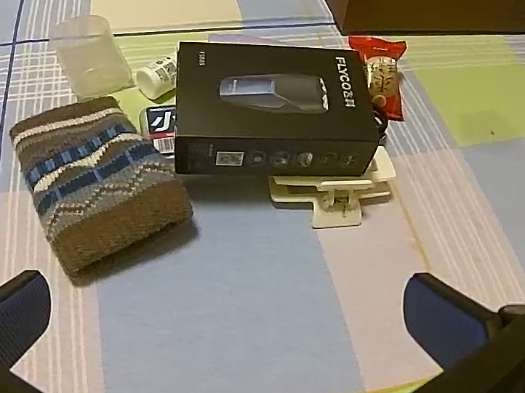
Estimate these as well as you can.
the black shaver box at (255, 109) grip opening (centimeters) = 9
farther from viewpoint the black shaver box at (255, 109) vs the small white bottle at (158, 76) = small white bottle
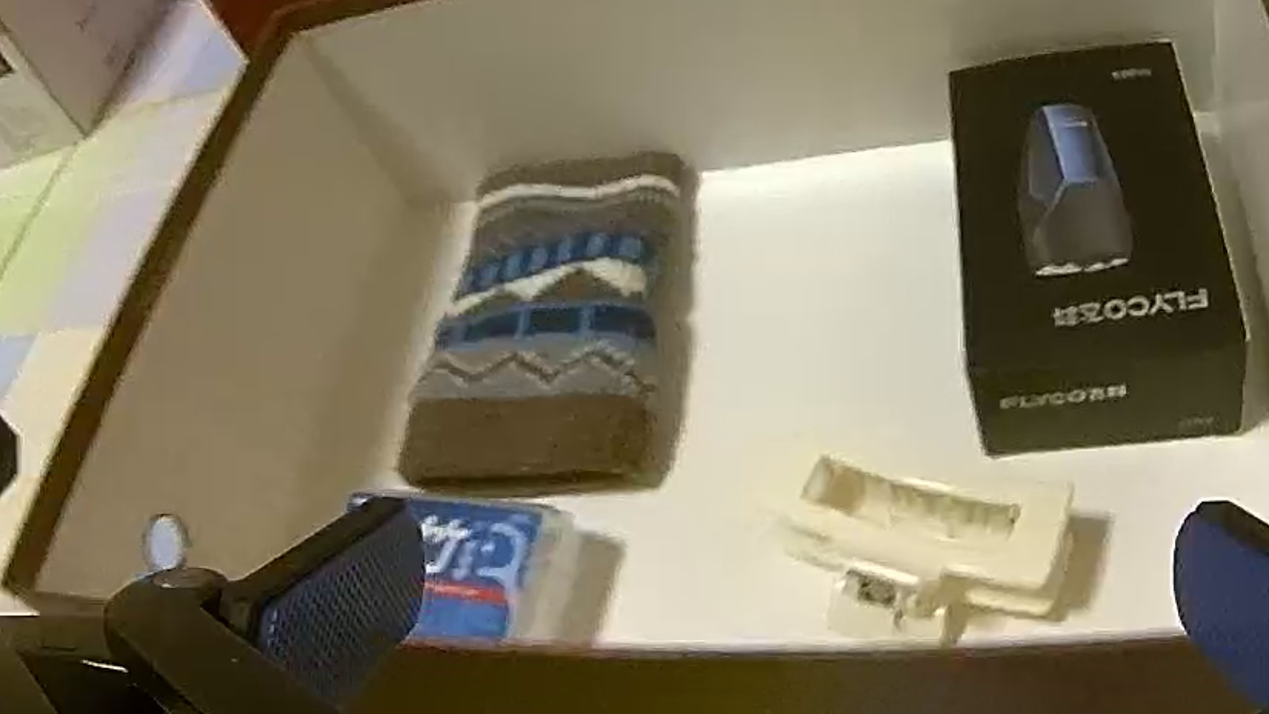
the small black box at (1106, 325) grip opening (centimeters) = 8
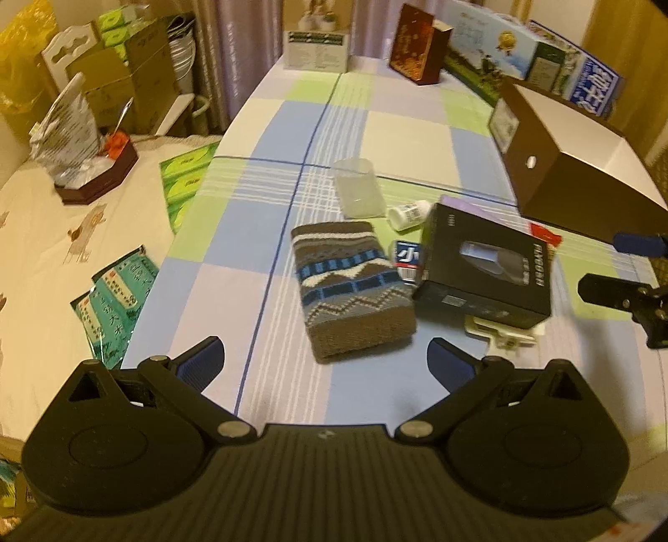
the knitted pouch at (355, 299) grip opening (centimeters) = 9
